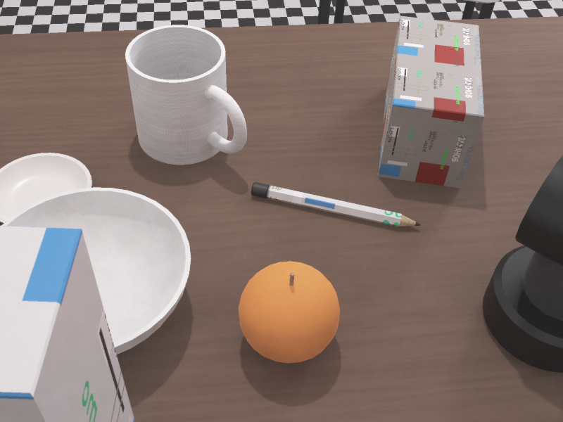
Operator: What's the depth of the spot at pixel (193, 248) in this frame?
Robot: Approximately 47.8 cm.
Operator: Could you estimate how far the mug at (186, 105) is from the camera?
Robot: Around 49.2 cm.
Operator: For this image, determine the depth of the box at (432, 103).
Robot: I'd say 48.1 cm.
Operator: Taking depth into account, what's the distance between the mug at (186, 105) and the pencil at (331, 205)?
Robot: It's about 13.0 cm.
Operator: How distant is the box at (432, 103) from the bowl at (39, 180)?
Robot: About 29.8 cm apart.
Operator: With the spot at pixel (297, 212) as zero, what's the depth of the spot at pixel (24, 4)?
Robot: I'd say 175.3 cm.
